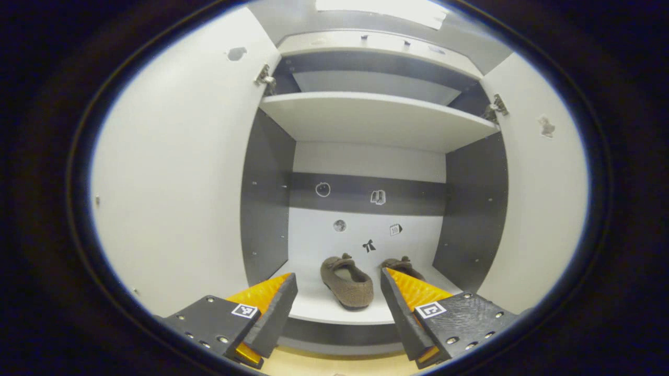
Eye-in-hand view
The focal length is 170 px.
bottom shelf position in the image: (319,305)
farther one between the surface at (449,161) and the surface at (244,223): the surface at (449,161)
larger camera distance the shoe cabinet near (376,117) or the surface at (377,142): the surface at (377,142)
the surface at (336,312) camera range: 254 millimeters
